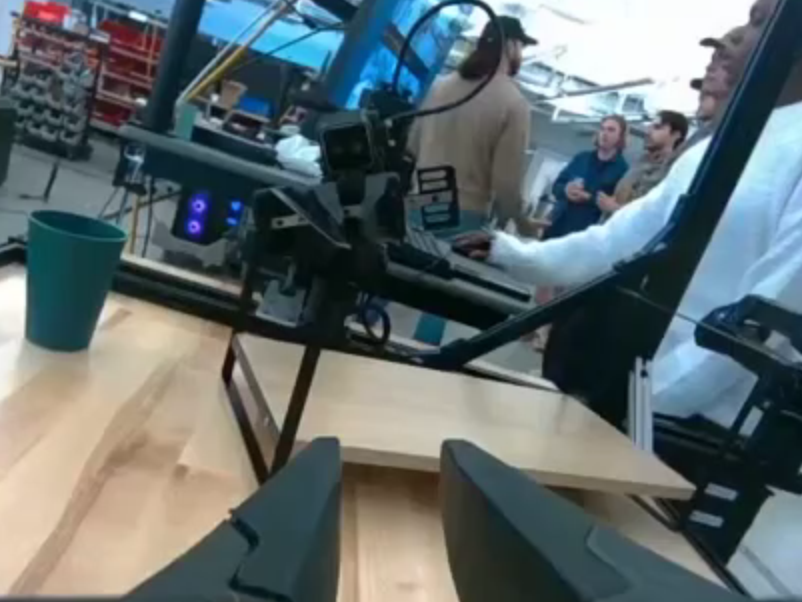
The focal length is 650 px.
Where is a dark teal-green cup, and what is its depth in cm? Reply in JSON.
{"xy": [73, 279], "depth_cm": 53.2}
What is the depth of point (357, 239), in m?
0.512
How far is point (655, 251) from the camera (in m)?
0.721
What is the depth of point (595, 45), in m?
3.566
